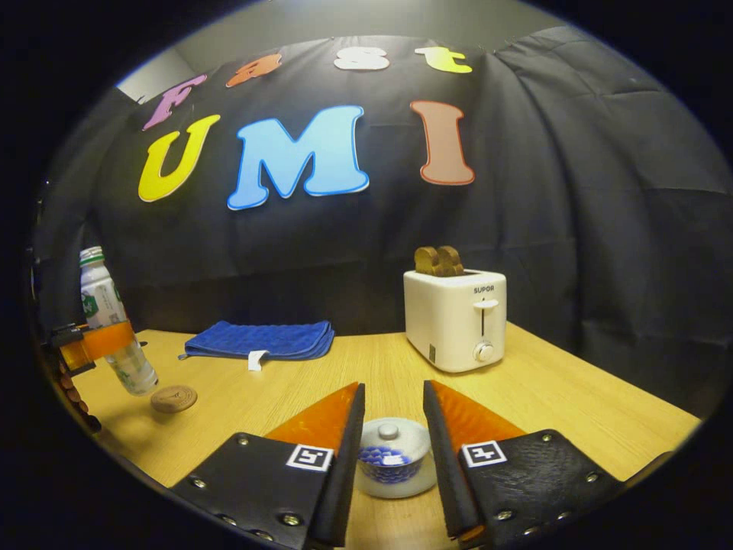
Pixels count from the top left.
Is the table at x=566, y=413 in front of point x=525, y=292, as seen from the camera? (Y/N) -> Y
